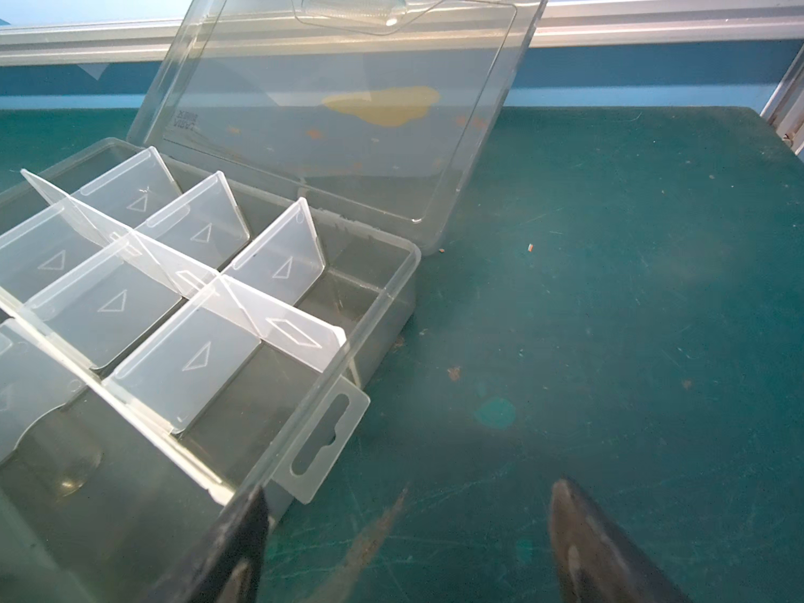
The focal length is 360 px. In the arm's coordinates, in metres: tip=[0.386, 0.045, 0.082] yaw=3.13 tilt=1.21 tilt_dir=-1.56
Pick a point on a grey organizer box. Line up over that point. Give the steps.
Grey organizer box: at (191, 271)
Going straight down, the gripper lands at: (407, 565)
Gap right in the picture ≈ -0.109 m
Gap up in the picture ≈ 0.113 m
Picture right, in the arm's axes = (cos(yaw), sin(yaw)) = (cos(3.13), sin(3.13)) = (-1.000, 0.012)
Picture up, in the arm's axes = (-sin(yaw), cos(yaw)) = (-0.012, -1.000)
Move = gap right · picture right + gap up · picture up = -0.109 · (-1.000, 0.012) + 0.113 · (-0.012, -1.000) = (0.108, -0.114) m
Goal = tip + move = (0.386, 0.045) + (0.108, -0.114) = (0.494, -0.069) m
Length of the move = √(0.108² + (-0.114)²) = 0.157 m
Lined up before moving (within 0.02 m)? 0.157 ≥ 0.02, so no
